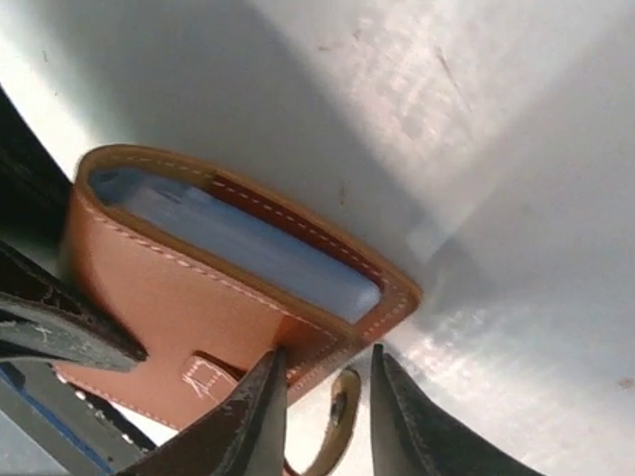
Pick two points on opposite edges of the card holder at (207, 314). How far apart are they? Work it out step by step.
Physical size ≈ 7.0 cm
Edges: (65, 240), (344, 361)
Size in pixels = sqrt((344 - 65)^2 + (361 - 240)^2) = 304 px
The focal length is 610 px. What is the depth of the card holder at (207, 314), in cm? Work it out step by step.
Depth = focal length * physical size / size in pixels = 610 * 7.0 / 304 = 14.0 cm
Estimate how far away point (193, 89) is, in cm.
14.9
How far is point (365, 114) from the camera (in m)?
0.13
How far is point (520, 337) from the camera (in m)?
0.14
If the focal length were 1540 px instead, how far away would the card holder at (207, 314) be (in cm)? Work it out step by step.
Depth = focal length * physical size / size in pixels = 1540 * 7.0 / 304 = 35.5 cm
